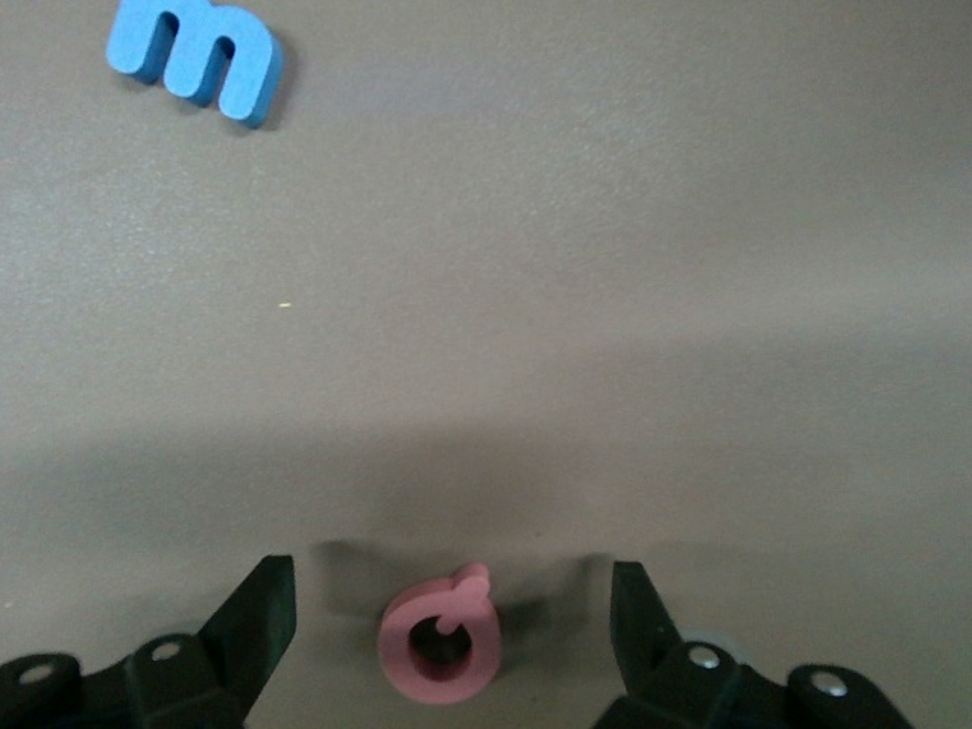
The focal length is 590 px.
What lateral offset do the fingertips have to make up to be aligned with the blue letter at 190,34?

5.8cm left.

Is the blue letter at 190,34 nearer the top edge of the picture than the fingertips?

Yes.

